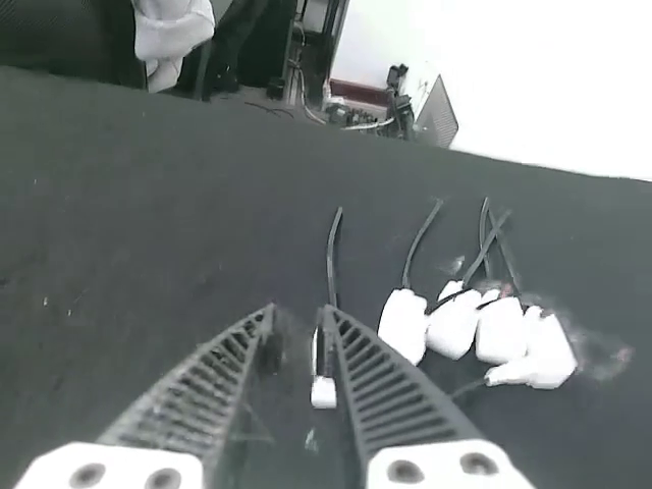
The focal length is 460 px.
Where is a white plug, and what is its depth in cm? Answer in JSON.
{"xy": [401, 328], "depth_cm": 32.5}
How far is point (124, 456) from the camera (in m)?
0.073
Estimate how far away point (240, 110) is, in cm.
44.8
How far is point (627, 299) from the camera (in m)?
0.389
